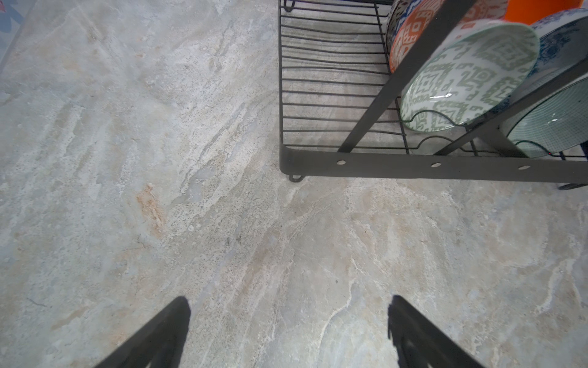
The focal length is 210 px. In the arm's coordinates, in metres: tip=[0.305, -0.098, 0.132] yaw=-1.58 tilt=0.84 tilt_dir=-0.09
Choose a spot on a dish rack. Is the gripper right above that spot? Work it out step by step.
Dish rack: at (341, 78)
Where the gripper would land: (278, 286)
Gap right in the picture ≈ 0.086 m
Gap up in the picture ≈ 0.255 m
Picture right, in the arm's axes = (cos(yaw), sin(yaw)) = (cos(-1.58), sin(-1.58)) = (-0.009, -1.000)
Picture up, in the arm's axes = (-sin(yaw), cos(yaw)) = (1.000, -0.009)
Move = gap right × picture right + gap up × picture up = 0.086 × (-0.009, -1.000) + 0.255 × (1.000, -0.009) = (0.254, -0.088) m
Goal = tip + move = (0.305, -0.098) + (0.254, -0.088) = (0.559, -0.186) m
Length of the move = √(0.254² + (-0.088)²) = 0.269 m
Lined up (within 0.02 m)? 0.269 ≥ 0.02, so no
